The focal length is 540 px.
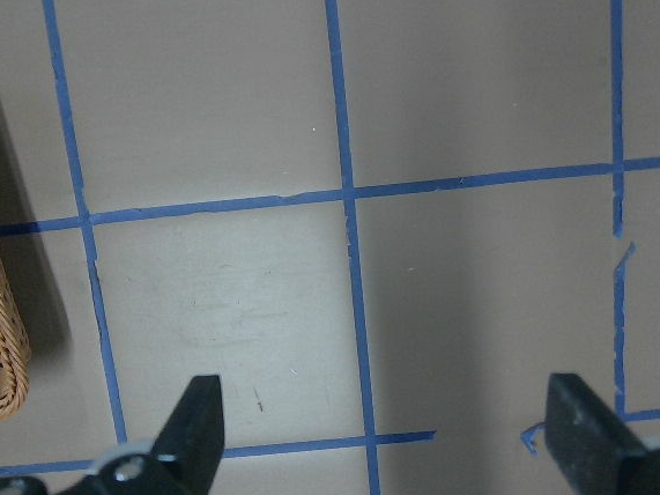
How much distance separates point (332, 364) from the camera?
506 mm

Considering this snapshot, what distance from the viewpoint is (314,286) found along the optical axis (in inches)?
19.47

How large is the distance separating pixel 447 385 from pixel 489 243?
0.14 meters

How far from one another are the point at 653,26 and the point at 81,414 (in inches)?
24.51

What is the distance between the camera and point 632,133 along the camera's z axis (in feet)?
1.53

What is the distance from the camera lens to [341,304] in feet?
1.63

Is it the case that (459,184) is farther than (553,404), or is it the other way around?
(459,184)

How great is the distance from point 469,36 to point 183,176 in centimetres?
27.5

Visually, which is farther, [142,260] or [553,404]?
[142,260]

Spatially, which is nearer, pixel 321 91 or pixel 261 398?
pixel 321 91

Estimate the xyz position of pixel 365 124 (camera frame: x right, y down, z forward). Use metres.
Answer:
(0.031, -0.107, 0.471)

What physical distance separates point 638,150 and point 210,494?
0.51 m

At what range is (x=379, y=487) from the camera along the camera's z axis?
20.59 inches

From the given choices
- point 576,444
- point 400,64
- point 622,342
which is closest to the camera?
point 576,444

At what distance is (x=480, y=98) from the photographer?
465 mm

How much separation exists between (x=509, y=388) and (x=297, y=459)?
21.4 centimetres

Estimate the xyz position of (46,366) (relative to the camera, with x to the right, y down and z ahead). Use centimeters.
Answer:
(-26.6, 11.2, 51.3)

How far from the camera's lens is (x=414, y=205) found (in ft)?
1.58

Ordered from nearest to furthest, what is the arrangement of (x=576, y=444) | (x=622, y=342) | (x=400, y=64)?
(x=576, y=444)
(x=400, y=64)
(x=622, y=342)

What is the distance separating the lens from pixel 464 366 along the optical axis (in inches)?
19.77

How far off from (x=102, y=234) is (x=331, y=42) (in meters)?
0.26

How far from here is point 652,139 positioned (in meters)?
0.47

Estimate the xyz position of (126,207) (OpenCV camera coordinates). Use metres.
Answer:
(-0.181, -0.036, 0.488)
